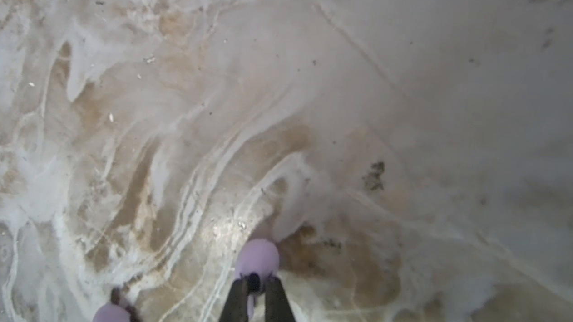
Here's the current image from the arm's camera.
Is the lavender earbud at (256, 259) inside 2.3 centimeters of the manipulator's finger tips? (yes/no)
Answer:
Yes.
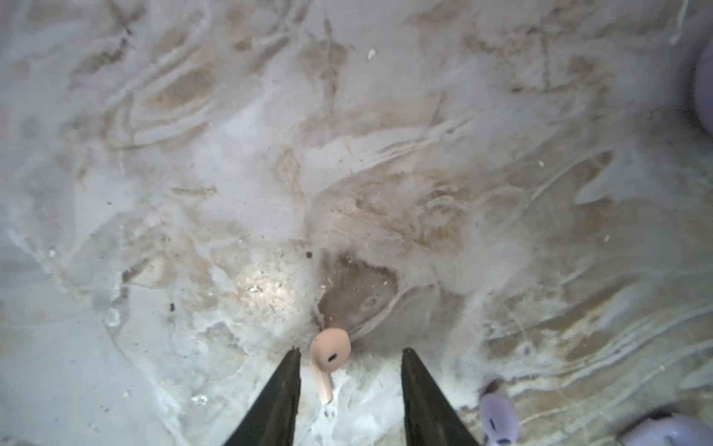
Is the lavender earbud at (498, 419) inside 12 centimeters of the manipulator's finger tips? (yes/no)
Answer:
Yes.
